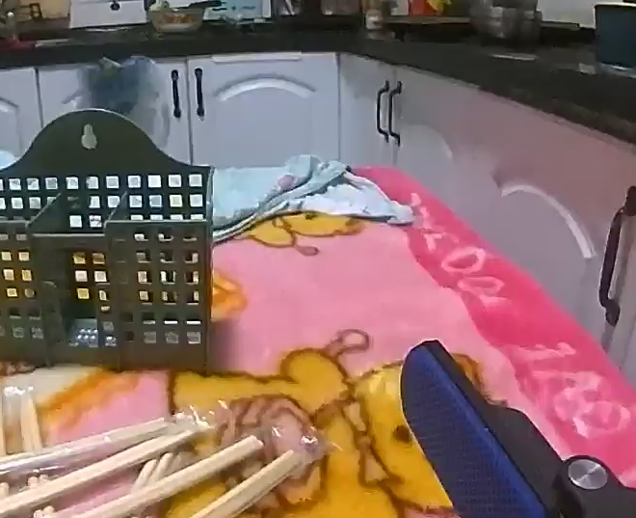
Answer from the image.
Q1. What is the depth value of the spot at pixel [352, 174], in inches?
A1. 31.0in

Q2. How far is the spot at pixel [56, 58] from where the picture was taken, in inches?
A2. 54.5in

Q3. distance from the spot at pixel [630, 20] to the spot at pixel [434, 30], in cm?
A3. 54.6cm

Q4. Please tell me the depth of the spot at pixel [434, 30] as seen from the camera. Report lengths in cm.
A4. 109.5cm

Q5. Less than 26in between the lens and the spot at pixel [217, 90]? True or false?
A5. False

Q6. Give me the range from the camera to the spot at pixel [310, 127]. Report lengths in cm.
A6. 158.0cm

